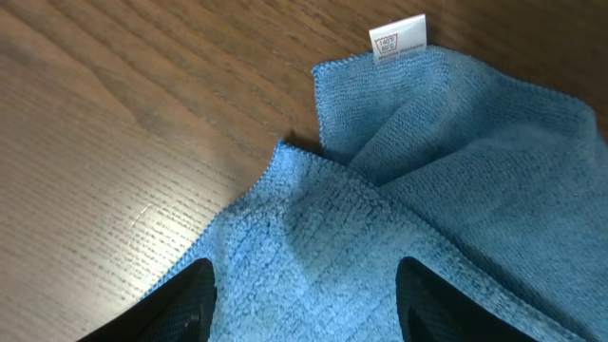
Straight-line distance, the white tag located at (400, 37) to the blue cloth located at (457, 183): 7 centimeters.
